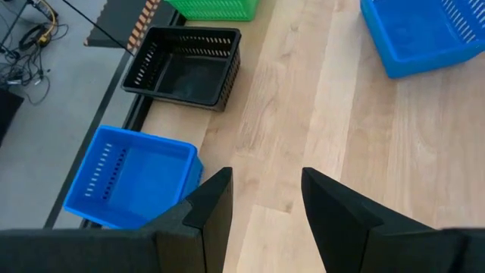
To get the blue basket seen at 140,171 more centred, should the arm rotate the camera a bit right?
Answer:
no
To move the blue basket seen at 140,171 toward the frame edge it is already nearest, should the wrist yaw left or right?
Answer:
right
